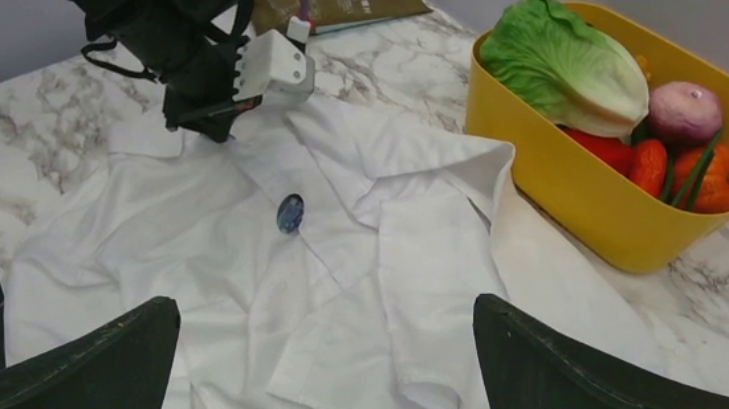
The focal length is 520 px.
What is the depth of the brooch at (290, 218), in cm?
54.7
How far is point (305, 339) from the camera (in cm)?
45.6
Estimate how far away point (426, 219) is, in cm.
53.8
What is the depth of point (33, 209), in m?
0.587
